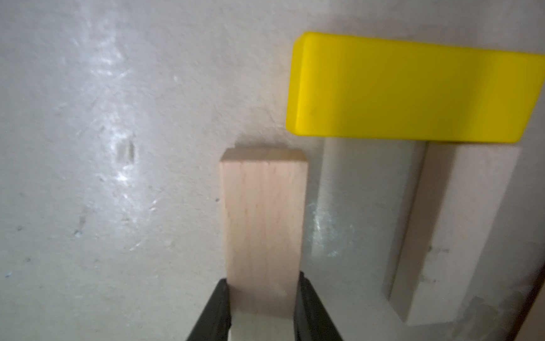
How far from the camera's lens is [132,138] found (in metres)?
0.08

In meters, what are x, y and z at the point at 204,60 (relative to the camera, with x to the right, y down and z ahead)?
(-0.024, -0.036, 0.075)

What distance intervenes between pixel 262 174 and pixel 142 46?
0.06 meters

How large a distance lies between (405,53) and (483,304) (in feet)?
0.52

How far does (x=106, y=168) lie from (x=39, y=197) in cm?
2.9

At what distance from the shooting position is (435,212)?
0.312 feet

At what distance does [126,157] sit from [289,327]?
0.315ft

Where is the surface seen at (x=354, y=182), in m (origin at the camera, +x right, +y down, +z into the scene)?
(0.037, 0.005, 0.099)

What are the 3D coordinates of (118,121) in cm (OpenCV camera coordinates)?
(-5.7, -1.7, 7.6)

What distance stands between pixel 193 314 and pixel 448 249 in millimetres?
126

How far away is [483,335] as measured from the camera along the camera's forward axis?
147 mm

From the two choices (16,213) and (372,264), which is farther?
(372,264)

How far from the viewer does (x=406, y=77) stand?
75mm

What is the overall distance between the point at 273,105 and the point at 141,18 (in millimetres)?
51

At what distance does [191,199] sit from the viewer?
3.50 inches

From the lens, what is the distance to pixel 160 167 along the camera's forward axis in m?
0.08

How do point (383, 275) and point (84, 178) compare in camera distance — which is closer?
point (84, 178)

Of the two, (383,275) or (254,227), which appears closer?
(254,227)

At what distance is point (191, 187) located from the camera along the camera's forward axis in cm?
8.7

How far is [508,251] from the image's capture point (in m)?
0.13

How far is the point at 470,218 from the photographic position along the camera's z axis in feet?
0.32
